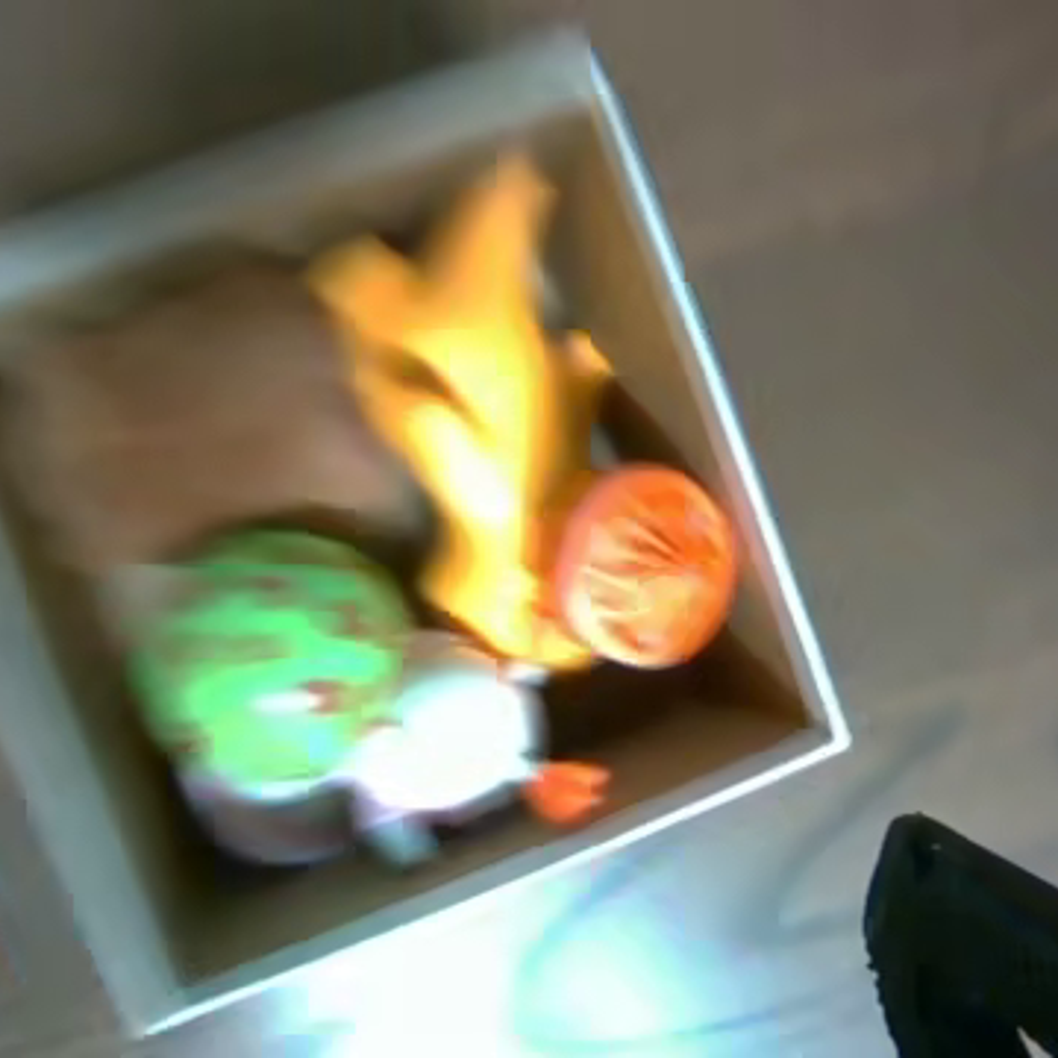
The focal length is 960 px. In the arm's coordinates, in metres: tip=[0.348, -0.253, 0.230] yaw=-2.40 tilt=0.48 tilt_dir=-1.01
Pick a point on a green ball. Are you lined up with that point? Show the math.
Green ball: at (268, 662)
Where the gripper would land: (350, 676)
Error right in the picture: about -0.020 m
Error up in the picture: about 0.003 m
Picture right, in the arm's axes = (cos(yaw), sin(yaw)) = (cos(-2.40), sin(-2.40)) = (-0.737, -0.675)
Picture up, in the arm's axes = (-sin(yaw), cos(yaw)) = (0.675, -0.737)
Move = error right * picture right + error up * picture up = -0.020 * (-0.737, -0.675) + 0.003 * (0.675, -0.737) = (0.017, 0.011) m
Target = tip + move = (0.348, -0.253) + (0.017, 0.011) = (0.365, -0.242) m
Distance to move = sqrt(0.017^2 + 0.011^2) = 0.02025 m
Lined up (within 0.02 m)? 0.02025 >= 0.02, so no
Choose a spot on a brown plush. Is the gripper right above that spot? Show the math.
Brown plush: at (183, 424)
Where the gripper would land: (350, 676)
Error right in the picture: about -0.043 m
Error up in the picture: about 0.063 m
Picture right, in the arm's axes = (cos(yaw), sin(yaw)) = (cos(-2.40), sin(-2.40)) = (-0.737, -0.675)
Picture up, in the arm's axes = (-sin(yaw), cos(yaw)) = (0.675, -0.737)
Move = error right * picture right + error up * picture up = -0.043 * (-0.737, -0.675) + 0.063 * (0.675, -0.737) = (0.074, -0.017) m
Target = tip + move = (0.348, -0.253) + (0.074, -0.017) = (0.422, -0.270) m
Distance to move = sqrt(0.074^2 + (-0.017)^2) = 0.076 m
Lined up (within 0.02 m)? 0.076 >= 0.02, so no
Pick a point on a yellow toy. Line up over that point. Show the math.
Yellow toy: at (477, 398)
Where the gripper would land: (350, 676)
Error right in the picture: about 0.036 m
Error up in the picture: about 0.073 m
Picture right, in the arm's axes = (cos(yaw), sin(yaw)) = (cos(-2.40), sin(-2.40)) = (-0.737, -0.675)
Picture up, in the arm's axes = (-sin(yaw), cos(yaw)) = (0.675, -0.737)
Move = error right * picture right + error up * picture up = 0.036 * (-0.737, -0.675) + 0.073 * (0.675, -0.737) = (0.023, -0.078) m
Target = tip + move = (0.348, -0.253) + (0.023, -0.078) = (0.371, -0.331) m
Distance to move = sqrt(0.023^2 + (-0.078)^2) = 0.081 m
Lined up before the move (within 0.02 m)? 0.081 >= 0.02, so no
